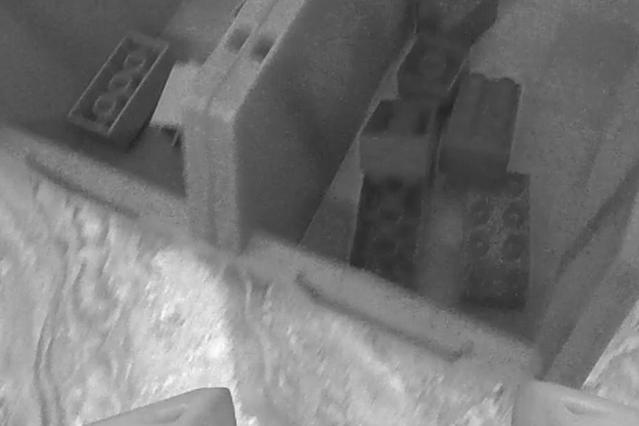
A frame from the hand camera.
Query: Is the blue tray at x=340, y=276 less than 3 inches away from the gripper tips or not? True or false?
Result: false
